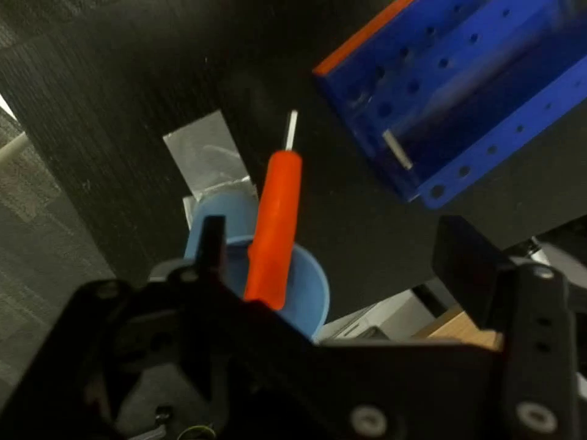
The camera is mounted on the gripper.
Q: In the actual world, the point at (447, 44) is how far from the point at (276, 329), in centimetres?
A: 28.4 cm
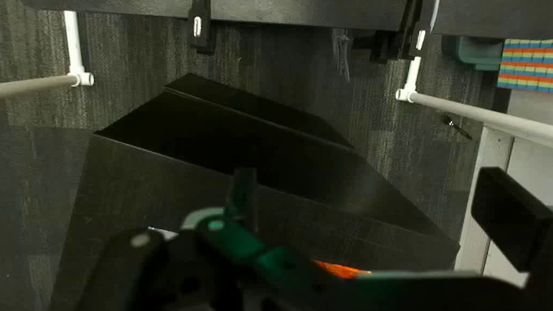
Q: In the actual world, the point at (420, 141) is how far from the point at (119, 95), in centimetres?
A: 96.1 cm
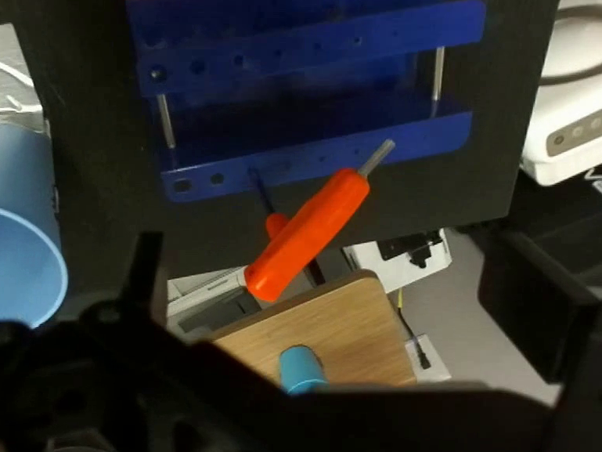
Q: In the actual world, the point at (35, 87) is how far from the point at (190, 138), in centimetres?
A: 10.2 cm
